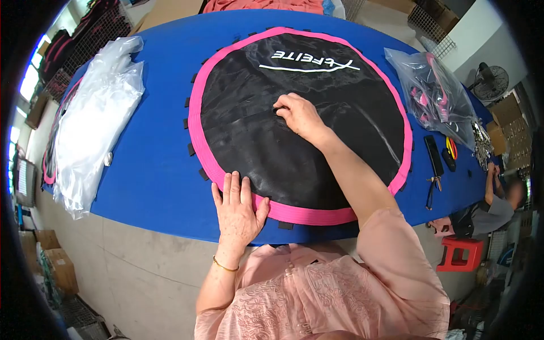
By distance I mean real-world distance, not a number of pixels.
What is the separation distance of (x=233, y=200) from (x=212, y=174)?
90 mm

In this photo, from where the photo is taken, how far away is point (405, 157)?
1.476 ft

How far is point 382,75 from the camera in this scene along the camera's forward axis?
539 millimetres

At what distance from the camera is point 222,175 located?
40.3 centimetres

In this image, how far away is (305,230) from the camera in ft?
1.32

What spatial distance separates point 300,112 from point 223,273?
15.72 inches

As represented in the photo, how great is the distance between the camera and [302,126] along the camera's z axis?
15.02 inches

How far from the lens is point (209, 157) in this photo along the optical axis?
0.41 metres

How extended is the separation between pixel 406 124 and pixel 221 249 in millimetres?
682

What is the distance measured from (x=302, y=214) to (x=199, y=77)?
490mm

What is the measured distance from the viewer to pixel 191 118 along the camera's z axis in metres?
0.43

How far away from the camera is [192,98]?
436mm

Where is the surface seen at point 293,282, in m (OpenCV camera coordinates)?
(0.025, 0.187, 0.242)

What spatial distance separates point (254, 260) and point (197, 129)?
38.1cm

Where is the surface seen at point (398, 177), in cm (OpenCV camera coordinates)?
(36.2, 2.5, 43.6)

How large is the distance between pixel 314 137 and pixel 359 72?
15.52 inches

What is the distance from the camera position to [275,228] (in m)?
0.39

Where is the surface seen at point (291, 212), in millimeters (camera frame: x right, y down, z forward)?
(29, 100, 388)
